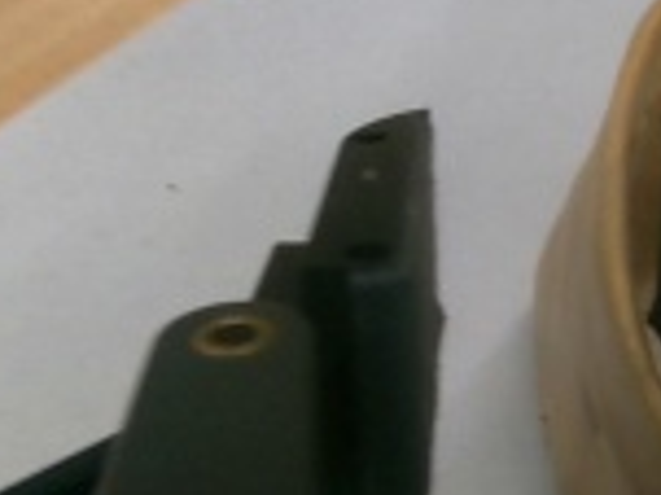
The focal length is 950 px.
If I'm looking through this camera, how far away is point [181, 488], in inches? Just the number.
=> 2.6
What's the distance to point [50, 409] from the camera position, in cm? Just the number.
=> 17.3
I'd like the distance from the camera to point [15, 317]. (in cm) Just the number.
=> 18.0
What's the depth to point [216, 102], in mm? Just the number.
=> 189
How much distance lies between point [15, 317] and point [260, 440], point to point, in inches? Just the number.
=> 4.8
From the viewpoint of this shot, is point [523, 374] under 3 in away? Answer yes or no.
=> No
